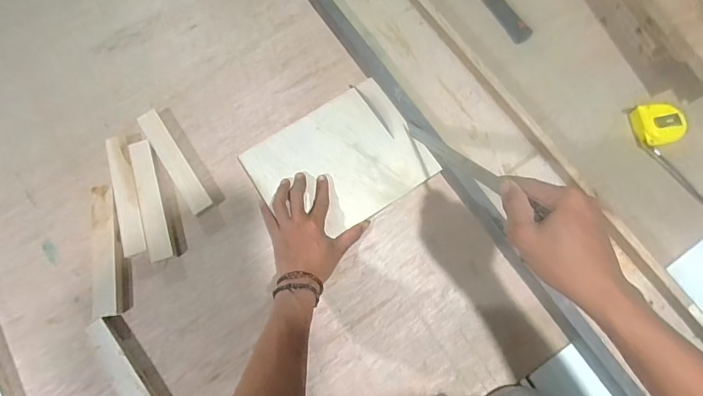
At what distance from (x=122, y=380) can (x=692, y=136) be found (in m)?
0.927

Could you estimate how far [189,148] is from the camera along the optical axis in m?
0.635

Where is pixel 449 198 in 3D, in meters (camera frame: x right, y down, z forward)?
(0.152, 0.001, 0.617)

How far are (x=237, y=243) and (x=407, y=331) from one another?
28.0 cm

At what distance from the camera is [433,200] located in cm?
61.7

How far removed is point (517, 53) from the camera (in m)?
0.694

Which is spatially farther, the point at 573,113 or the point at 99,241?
the point at 573,113

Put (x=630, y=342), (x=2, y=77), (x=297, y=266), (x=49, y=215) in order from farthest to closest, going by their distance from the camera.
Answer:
(x=2, y=77) > (x=49, y=215) > (x=297, y=266) > (x=630, y=342)

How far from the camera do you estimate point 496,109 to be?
64.3 cm

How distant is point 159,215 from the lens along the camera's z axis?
1.964 feet

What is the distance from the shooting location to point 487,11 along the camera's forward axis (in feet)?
2.340

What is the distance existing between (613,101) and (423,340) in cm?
49.7

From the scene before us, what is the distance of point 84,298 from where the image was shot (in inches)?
22.75

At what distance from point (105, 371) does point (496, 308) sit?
21.94 inches

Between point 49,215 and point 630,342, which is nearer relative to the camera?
point 630,342

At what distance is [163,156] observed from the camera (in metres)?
0.614

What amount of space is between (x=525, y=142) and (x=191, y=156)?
52.5 centimetres

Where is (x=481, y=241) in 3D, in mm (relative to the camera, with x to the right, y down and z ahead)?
(196, 66, 601)

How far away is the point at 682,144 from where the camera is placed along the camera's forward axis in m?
0.636

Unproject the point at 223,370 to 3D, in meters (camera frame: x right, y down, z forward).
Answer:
(-0.180, 0.243, 0.560)

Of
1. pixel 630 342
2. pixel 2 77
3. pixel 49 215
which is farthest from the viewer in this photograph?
pixel 2 77

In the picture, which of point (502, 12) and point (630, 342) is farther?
point (502, 12)

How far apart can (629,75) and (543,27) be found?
0.162 metres
